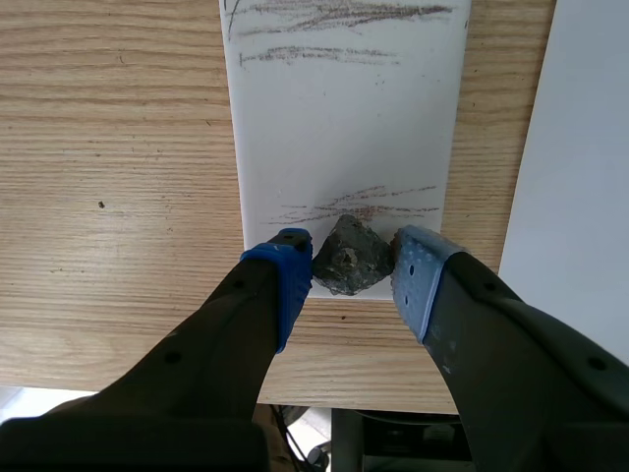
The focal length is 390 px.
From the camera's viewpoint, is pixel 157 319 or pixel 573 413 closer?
pixel 573 413

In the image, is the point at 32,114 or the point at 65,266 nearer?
the point at 32,114

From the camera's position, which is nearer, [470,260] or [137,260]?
[470,260]

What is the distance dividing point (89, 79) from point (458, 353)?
135 millimetres

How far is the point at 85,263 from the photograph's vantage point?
149 mm

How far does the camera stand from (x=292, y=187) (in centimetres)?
11.4

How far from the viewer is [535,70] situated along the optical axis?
0.347ft

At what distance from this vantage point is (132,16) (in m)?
0.11

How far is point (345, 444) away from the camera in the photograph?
1.568ft

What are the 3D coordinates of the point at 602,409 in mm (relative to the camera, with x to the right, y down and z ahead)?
(47, 27, 63)

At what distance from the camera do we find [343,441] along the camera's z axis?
0.48 metres

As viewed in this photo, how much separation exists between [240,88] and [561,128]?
0.09m

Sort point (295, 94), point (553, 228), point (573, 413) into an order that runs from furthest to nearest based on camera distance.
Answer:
point (553, 228)
point (295, 94)
point (573, 413)

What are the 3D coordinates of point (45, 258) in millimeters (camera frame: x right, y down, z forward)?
(-106, 6, 149)

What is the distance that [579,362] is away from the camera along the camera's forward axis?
71mm

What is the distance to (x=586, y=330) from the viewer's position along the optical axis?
14.0 cm

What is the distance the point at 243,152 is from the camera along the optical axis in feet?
0.36

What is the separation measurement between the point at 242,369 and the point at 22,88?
114 mm

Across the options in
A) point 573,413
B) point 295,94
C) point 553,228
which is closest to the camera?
point 573,413

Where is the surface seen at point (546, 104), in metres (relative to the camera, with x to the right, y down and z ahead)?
(0.065, -0.039, 0.109)

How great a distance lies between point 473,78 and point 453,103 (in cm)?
1.5

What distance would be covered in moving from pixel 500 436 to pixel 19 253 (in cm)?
17.5

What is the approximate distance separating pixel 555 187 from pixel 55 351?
209 millimetres
